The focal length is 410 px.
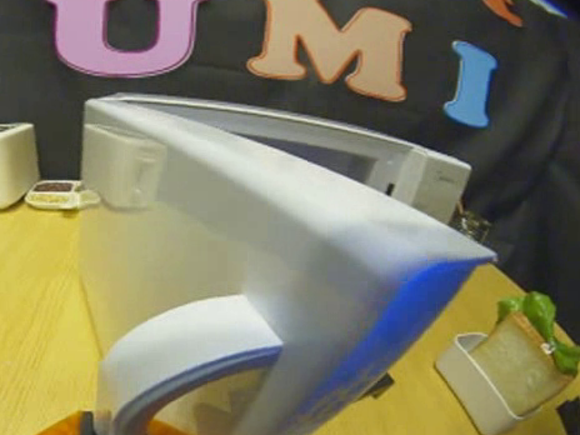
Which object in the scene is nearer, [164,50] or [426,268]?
[426,268]

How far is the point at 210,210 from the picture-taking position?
0.122 meters

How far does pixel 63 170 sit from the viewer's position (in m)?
0.714

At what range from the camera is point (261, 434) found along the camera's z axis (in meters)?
0.096

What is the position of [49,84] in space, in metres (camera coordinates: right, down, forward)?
(-0.424, -0.315, 0.635)

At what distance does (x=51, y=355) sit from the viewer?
260 millimetres

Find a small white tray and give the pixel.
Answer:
(470,384)

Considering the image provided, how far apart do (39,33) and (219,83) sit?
36.7 centimetres

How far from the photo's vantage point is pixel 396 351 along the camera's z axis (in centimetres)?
8.5

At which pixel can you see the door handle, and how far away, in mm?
[183, 353], 85 mm

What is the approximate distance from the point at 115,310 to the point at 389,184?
0.373 metres

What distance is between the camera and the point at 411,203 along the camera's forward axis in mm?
466

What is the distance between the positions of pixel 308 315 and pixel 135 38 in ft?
2.505

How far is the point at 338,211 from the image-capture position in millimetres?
85

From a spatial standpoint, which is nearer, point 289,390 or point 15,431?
point 289,390

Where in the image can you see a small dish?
[59,193]

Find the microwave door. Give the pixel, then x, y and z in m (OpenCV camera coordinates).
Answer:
(295, 246), at (0.001, 0.007, 0.089)

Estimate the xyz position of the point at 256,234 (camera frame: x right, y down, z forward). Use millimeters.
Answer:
(-8, 5, 101)

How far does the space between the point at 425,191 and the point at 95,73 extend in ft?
2.022

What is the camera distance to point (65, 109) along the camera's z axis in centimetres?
66.7

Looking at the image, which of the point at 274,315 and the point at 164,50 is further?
the point at 164,50
